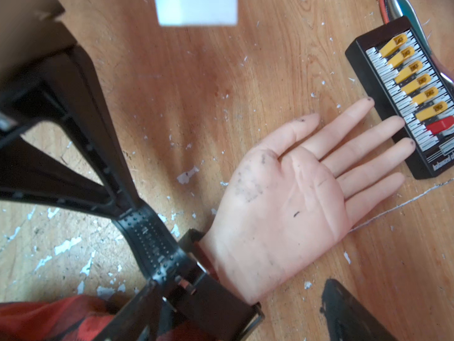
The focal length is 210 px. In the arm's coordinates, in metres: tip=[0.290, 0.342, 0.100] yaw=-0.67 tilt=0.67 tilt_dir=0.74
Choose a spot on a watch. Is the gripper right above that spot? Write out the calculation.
Watch: pixel (218, 301)
Going straight down, the gripper lands at: (235, 269)
Gap right in the image ~ -0.011 m
Gap up in the image ~ -0.014 m
Image right, in the arm's axes = (cos(yaw), sin(yaw)) = (cos(-0.67), sin(-0.67)) = (0.784, -0.621)
Image up, in the arm's axes = (-sin(yaw), cos(yaw)) = (0.621, 0.784)
Move = gap right * image right + gap up * image up = -0.011 * (0.784, -0.621) + (-0.014) * (0.621, 0.784) = (-0.017, -0.004) m
New position = tip + move = (0.290, 0.342) + (-0.017, -0.004) = (0.273, 0.338) m
Distance to move = sqrt((-0.017)**2 + (-0.004)**2) = 0.017 m
Lined up (within 0.02 m)? 0.017 < 0.02, so yes
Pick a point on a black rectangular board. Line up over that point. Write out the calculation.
Black rectangular board: pixel (415, 99)
Going straight down, the gripper lands at: (235, 269)
Gap right in the image ~ 0.172 m
Gap up in the image ~ 0.136 m
Image right, in the arm's axes = (cos(yaw), sin(yaw)) = (cos(-0.67), sin(-0.67)) = (0.784, -0.621)
Image up, in the arm's axes = (-sin(yaw), cos(yaw)) = (0.621, 0.784)
Move = gap right * image right + gap up * image up = 0.172 * (0.784, -0.621) + 0.136 * (0.621, 0.784) = (0.219, 0.000) m
New position = tip + move = (0.290, 0.342) + (0.219, 0.000) = (0.509, 0.342) m
Distance to move = sqrt(0.219**2 + 0.000**2) = 0.219 m
Lined up already (within 0.02 m)? 0.219 >= 0.02, so no
